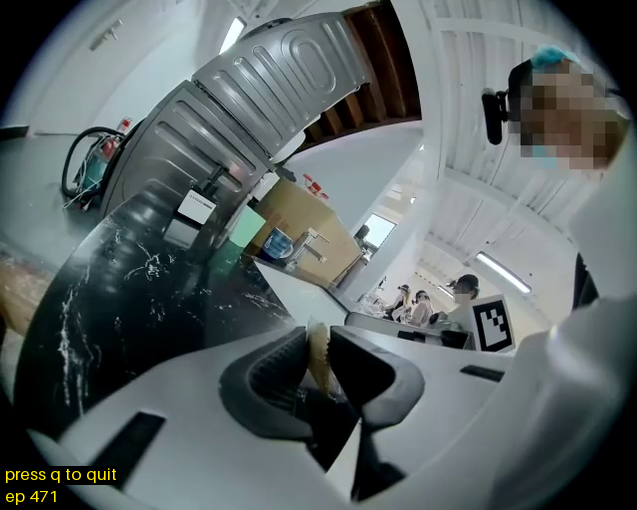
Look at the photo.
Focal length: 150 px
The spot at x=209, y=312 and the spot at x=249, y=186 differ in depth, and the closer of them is the spot at x=209, y=312.
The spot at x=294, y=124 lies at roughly 21.0 inches from the camera.
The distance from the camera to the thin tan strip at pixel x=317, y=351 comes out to 3.6 inches.
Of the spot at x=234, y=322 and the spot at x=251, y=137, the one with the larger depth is the spot at x=251, y=137.
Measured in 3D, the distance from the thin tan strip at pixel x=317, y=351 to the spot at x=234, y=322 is 4.1 inches.
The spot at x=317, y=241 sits 26.3 inches from the camera.
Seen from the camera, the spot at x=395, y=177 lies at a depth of 47.0 inches.
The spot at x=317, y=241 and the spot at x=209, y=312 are 22.2 inches apart.
